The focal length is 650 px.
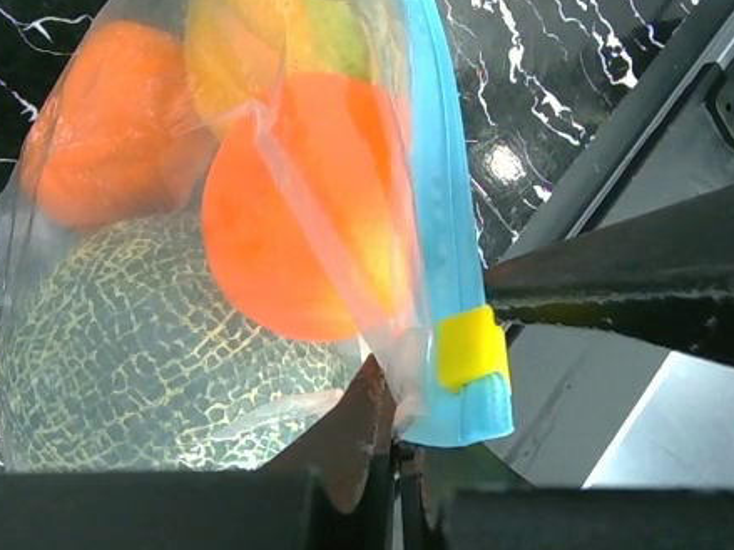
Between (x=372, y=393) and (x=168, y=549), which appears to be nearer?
(x=168, y=549)

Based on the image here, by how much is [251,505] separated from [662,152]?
471 millimetres

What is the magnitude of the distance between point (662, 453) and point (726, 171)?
0.220m

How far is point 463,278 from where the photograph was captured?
0.124 metres

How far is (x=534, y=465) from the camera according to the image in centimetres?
8.0

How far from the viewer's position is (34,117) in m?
0.292

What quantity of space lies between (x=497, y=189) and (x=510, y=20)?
0.331ft

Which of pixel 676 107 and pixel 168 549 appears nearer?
pixel 168 549

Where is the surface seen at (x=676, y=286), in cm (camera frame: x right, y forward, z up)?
(4.2, 8.5, -0.2)

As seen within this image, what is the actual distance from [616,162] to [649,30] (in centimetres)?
9.3

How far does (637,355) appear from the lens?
45.8 centimetres

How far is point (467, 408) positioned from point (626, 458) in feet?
1.370

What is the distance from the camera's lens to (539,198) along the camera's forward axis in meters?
0.409

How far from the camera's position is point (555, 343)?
0.426m

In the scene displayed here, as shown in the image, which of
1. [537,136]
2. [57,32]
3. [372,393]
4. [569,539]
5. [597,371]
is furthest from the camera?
[597,371]

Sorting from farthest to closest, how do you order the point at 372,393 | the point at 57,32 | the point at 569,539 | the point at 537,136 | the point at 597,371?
the point at 597,371 > the point at 537,136 > the point at 57,32 > the point at 372,393 > the point at 569,539

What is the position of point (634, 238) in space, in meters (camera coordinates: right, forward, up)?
(0.046, 0.110, 0.006)

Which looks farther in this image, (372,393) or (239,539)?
(372,393)

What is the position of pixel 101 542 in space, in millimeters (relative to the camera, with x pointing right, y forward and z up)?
(-13, 33, -13)

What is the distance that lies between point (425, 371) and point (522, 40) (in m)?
0.328

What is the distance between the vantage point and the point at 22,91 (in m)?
0.289

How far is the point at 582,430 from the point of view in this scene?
44.3 cm

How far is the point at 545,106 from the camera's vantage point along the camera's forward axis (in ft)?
1.324
